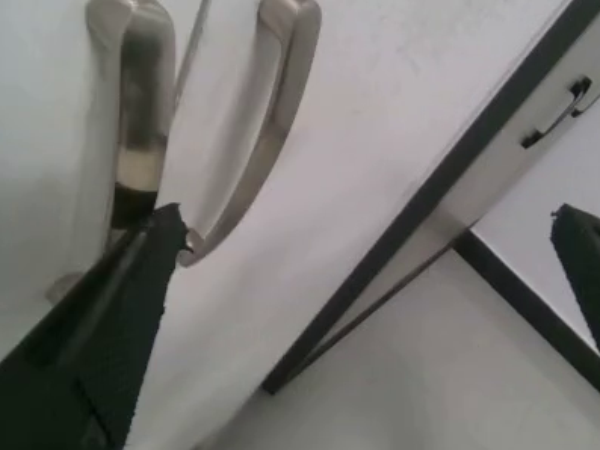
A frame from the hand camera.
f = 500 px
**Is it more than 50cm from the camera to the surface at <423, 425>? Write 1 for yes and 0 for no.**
1

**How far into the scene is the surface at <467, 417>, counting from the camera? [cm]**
Roughly 89.9cm

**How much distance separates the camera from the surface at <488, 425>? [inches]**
Roughly 35.9in

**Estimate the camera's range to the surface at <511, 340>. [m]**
Roughly 1.096m

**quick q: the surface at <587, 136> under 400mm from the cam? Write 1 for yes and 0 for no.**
0

